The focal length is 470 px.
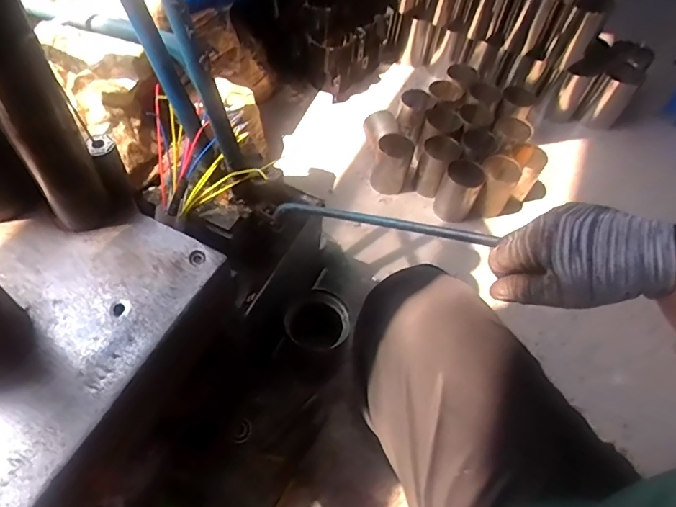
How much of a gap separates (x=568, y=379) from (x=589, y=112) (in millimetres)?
797

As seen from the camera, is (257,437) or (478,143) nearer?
(257,437)

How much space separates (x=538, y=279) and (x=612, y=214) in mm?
79

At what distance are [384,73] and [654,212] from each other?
925 mm

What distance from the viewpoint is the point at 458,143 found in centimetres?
118.0

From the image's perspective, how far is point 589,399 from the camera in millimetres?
1019

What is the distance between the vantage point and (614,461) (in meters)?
0.513

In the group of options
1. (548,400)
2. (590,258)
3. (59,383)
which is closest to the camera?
(590,258)

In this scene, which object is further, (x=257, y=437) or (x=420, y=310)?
(x=257, y=437)

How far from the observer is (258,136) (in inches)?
47.32

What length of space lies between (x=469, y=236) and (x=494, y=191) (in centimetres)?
69.1

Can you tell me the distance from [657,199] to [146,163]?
1413 mm

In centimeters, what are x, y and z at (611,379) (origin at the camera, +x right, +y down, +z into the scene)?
(55.3, 25.5, 99.1)

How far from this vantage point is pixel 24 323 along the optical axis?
1.546 feet

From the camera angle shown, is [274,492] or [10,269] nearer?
[10,269]

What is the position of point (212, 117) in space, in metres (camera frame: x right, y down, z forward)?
(-0.166, -0.179, 0.614)

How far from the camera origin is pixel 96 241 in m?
0.551

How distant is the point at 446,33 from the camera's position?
1456 millimetres

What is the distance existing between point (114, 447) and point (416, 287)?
1.824 ft

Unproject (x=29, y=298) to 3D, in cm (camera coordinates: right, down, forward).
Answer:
(-33.8, 4.9, 50.0)

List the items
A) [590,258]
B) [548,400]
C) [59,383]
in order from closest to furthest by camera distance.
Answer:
[590,258] → [59,383] → [548,400]

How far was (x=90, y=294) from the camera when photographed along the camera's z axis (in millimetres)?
511

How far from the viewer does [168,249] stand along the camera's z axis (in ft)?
1.824
